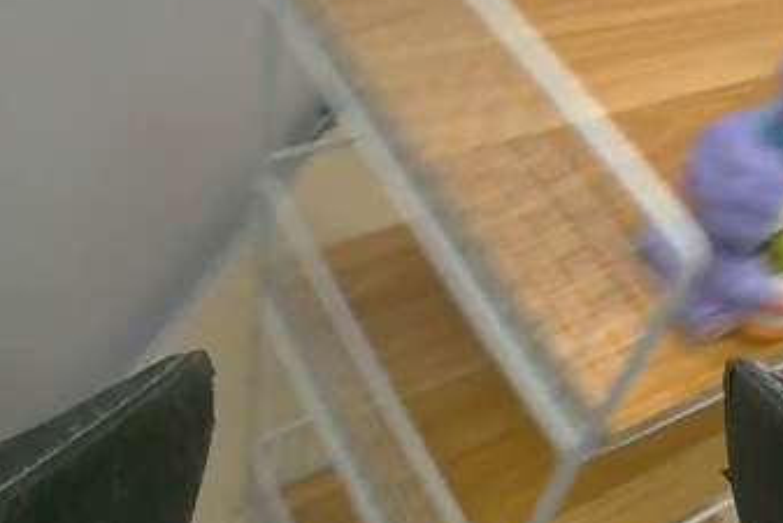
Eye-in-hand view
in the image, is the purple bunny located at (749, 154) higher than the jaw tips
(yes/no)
yes
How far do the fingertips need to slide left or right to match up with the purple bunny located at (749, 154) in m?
right by 0.064 metres
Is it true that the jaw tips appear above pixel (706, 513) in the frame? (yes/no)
yes
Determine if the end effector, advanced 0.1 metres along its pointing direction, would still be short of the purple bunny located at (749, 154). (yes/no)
no
